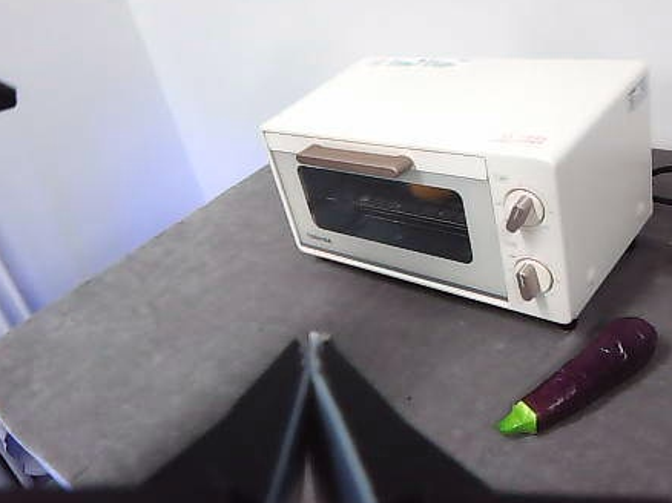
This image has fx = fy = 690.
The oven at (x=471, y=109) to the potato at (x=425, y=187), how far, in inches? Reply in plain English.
From the oven at (x=471, y=109) to the potato at (x=425, y=187) it is 3.6 inches.
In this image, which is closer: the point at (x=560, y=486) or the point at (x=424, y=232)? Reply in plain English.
Comparing how far the point at (x=560, y=486) and the point at (x=424, y=232) are from the camera, the nearer is the point at (x=560, y=486).
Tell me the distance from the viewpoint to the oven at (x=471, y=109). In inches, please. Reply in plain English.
In camera coordinates, the oven at (x=471, y=109) has a depth of 27.2 inches.
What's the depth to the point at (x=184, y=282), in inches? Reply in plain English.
The point at (x=184, y=282) lies at roughly 36.7 inches from the camera.
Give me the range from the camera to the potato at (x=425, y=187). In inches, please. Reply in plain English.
The potato at (x=425, y=187) lies at roughly 26.8 inches from the camera.
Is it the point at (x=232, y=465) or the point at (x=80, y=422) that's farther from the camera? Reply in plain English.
Of the two, the point at (x=232, y=465) and the point at (x=80, y=422), the farther is the point at (x=80, y=422).
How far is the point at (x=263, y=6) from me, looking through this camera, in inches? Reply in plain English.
Along the camera's viewing axis, the point at (x=263, y=6) is 51.1 inches out.
